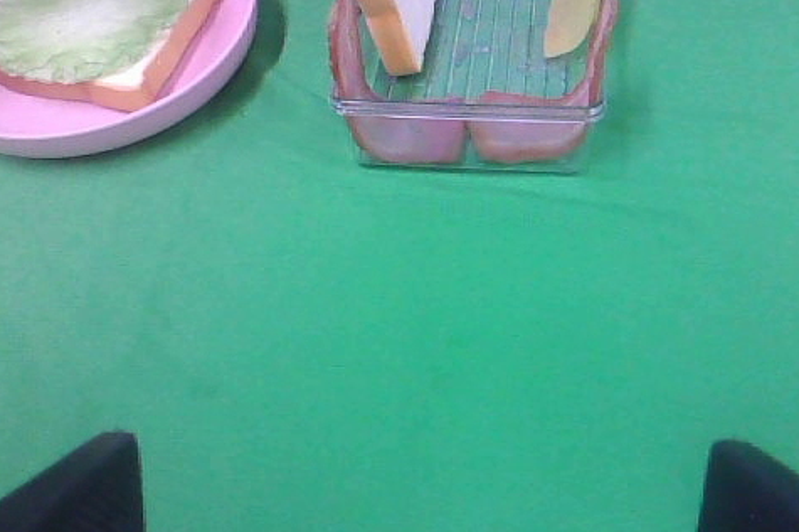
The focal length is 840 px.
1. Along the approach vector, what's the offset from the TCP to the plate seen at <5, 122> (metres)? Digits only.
0.376
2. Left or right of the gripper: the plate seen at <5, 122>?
left
